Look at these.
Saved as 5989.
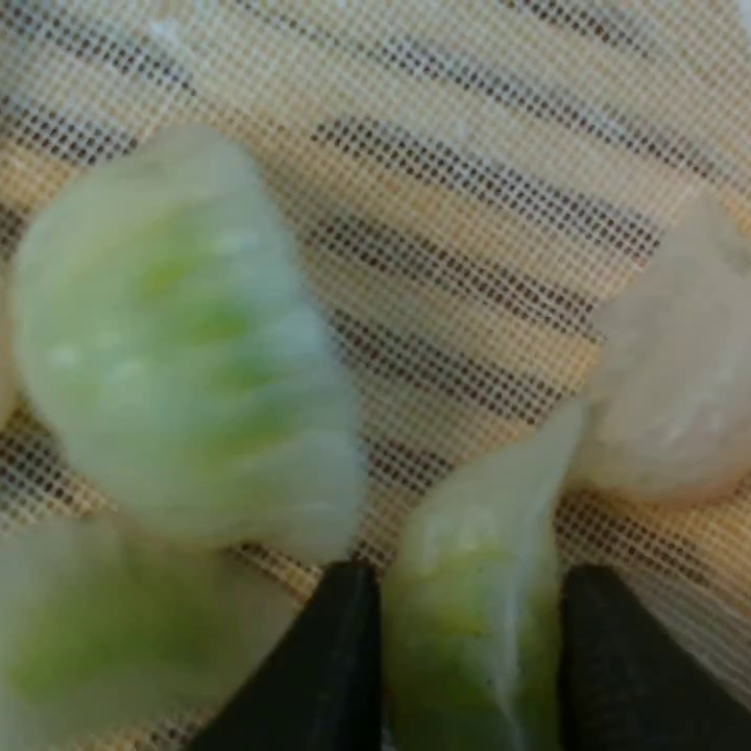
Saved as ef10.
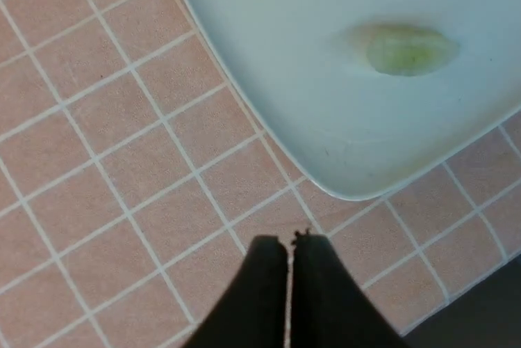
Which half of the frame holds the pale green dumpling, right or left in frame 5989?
left
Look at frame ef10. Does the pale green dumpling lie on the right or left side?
right
